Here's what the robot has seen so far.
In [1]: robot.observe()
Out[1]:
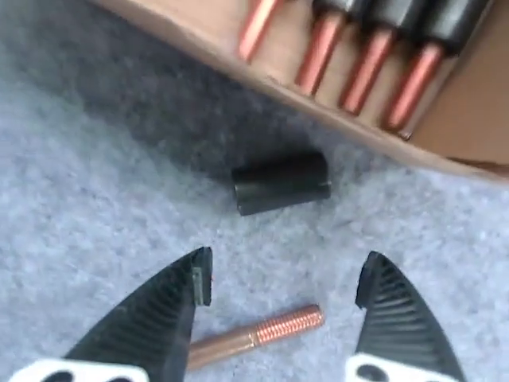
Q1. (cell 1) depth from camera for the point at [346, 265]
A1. approximately 146 millimetres

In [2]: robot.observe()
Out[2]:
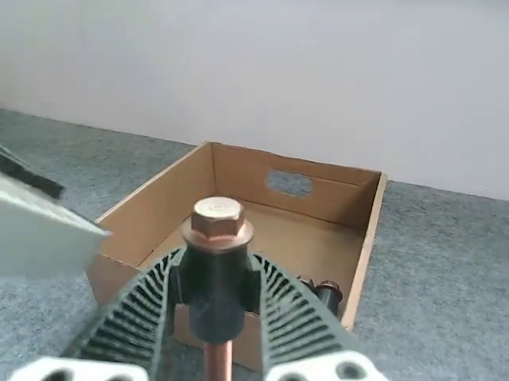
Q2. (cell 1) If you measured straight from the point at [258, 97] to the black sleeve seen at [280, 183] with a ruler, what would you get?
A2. approximately 35 millimetres

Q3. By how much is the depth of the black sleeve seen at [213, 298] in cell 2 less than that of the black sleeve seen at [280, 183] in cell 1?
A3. 22 millimetres

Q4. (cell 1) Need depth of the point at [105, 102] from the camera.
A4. approximately 141 millimetres

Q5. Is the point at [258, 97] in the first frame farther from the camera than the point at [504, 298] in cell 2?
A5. no

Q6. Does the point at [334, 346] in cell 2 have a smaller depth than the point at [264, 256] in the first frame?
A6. yes

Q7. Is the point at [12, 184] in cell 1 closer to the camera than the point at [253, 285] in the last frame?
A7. no

